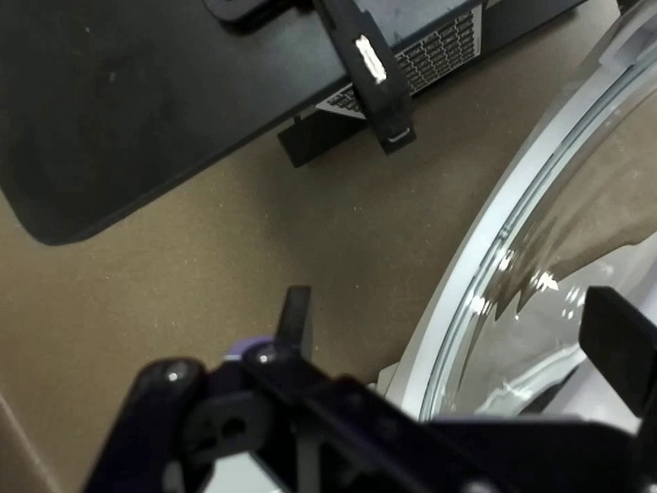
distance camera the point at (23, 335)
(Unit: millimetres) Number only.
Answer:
1153
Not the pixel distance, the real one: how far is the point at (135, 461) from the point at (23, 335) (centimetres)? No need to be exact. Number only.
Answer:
126
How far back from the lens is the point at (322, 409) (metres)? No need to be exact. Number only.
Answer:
0.09
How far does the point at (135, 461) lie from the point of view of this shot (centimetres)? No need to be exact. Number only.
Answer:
8
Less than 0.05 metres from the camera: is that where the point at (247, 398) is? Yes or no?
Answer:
no
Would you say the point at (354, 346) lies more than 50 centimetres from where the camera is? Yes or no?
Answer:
yes
